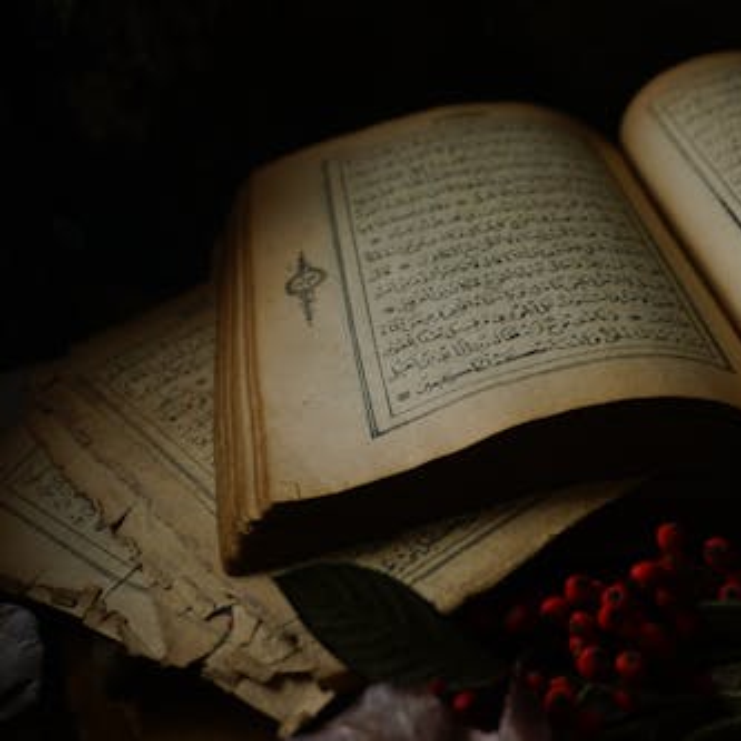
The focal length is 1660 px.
Find the distance between the cluster of red berries at pixel (621,633) and the green leaf at pixel (383,628). Answer in a sentence.
Answer: The Euclidean distance from the cluster of red berries at pixel (621,633) to the green leaf at pixel (383,628) measures 6.9 centimetres.
Of the two, the cluster of red berries at pixel (621,633) and the spot at (584,188), which is closest to the camera? Answer in a sentence.
Answer: For the cluster of red berries at pixel (621,633) versus the spot at (584,188), closer to the camera is the cluster of red berries at pixel (621,633).
I'm trying to tell which is farther from the camera, the spot at (486,10) or the aged paper page at pixel (172,506). Answer in a sentence.
Answer: Depth comparison of the spot at (486,10) and the aged paper page at pixel (172,506): the farther is the spot at (486,10).
Looking at this photo, what's the depth of the green leaf at pixel (383,628)? Answer in a sentence.
Answer: From the look of it, the green leaf at pixel (383,628) is 47.1 centimetres from the camera.
